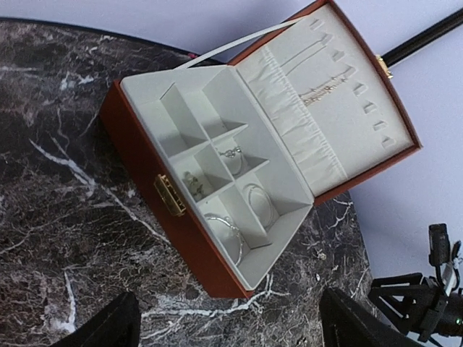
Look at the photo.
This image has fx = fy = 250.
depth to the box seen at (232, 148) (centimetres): 33
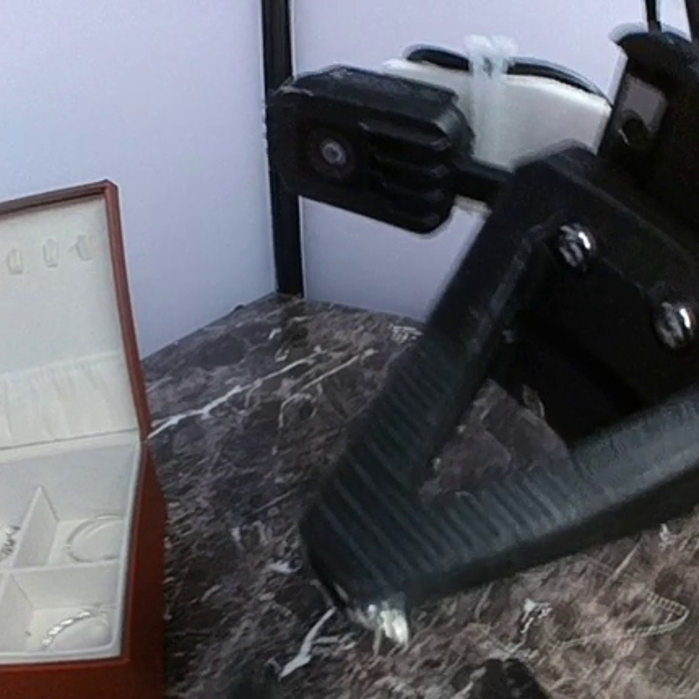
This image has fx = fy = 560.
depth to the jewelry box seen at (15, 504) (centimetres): 33
